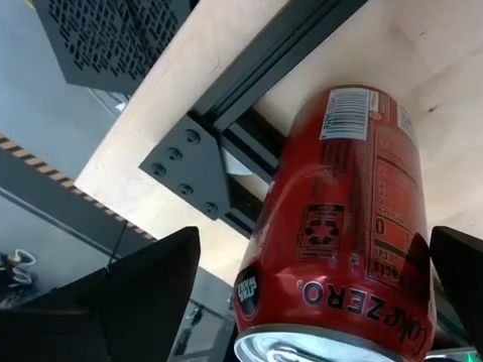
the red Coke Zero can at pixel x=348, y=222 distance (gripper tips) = 1.7 cm
